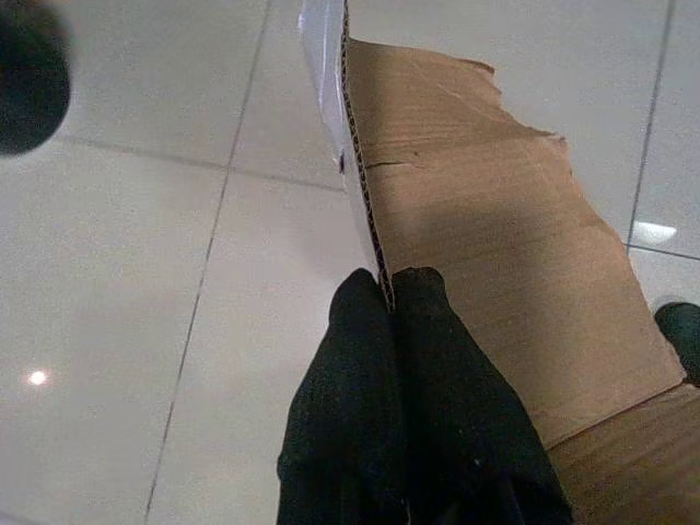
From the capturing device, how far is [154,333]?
61.8 centimetres

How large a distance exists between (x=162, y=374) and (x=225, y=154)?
0.32 meters

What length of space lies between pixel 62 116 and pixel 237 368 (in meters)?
0.46

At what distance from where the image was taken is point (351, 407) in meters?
0.06

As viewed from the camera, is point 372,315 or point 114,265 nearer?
point 372,315

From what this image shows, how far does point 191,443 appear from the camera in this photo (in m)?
0.59

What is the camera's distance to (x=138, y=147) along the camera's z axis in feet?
2.08

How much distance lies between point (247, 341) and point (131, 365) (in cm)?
17.6

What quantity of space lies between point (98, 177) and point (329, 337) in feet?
2.25

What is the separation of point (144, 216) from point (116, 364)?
0.702 feet

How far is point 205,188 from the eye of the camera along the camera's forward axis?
24.23 inches

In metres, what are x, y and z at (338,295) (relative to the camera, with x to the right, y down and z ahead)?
(-0.003, 0.006, 0.086)

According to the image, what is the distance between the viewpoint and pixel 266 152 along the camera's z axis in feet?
1.99

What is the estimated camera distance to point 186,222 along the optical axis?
2.027ft

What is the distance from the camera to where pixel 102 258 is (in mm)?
636

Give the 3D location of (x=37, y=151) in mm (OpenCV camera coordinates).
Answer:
(-468, -165, 656)

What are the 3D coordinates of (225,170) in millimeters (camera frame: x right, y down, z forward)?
(-175, -128, 612)

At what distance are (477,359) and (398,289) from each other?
24 mm

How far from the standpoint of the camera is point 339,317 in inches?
3.03

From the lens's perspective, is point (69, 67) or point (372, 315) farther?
point (69, 67)
